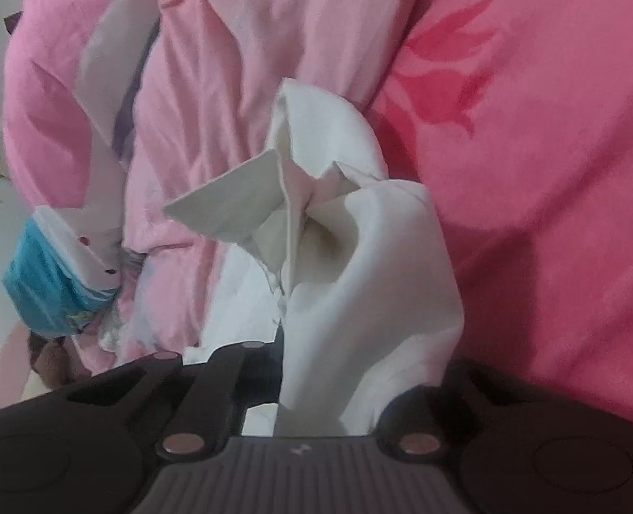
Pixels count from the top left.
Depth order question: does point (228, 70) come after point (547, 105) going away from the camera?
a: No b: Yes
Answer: b: Yes
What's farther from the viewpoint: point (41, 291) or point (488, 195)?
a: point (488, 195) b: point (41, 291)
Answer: b: point (41, 291)
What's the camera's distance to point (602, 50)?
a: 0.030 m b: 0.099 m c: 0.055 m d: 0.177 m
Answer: b: 0.099 m
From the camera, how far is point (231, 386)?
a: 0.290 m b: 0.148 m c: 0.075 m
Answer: c: 0.075 m
